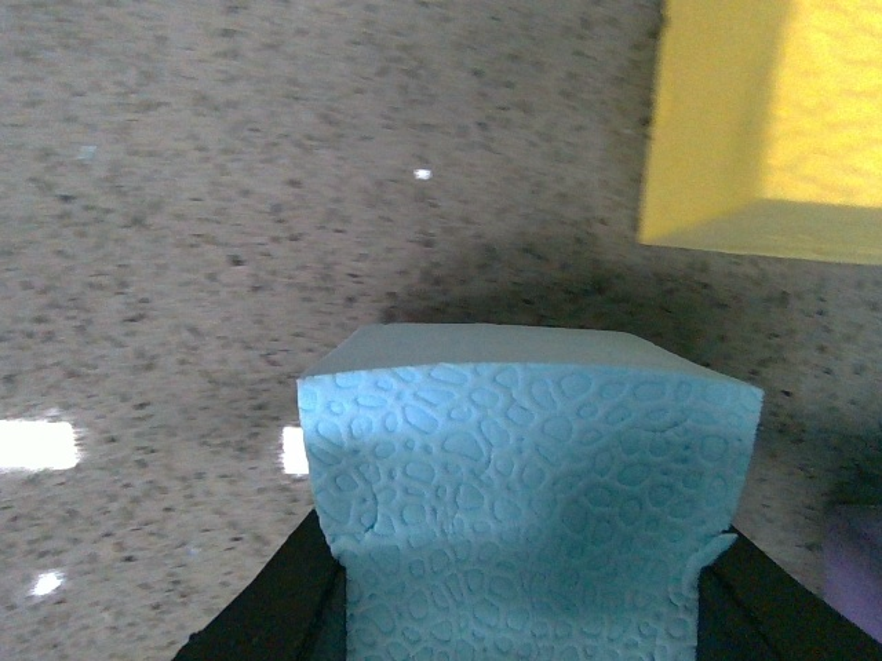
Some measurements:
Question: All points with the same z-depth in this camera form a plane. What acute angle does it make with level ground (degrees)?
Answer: Around 7 degrees.

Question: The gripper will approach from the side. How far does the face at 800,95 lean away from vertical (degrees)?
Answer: Around 54 degrees.

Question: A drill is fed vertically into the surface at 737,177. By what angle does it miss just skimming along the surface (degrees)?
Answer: Around 1 degree.

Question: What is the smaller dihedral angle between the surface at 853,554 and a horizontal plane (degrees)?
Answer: Around 82 degrees.

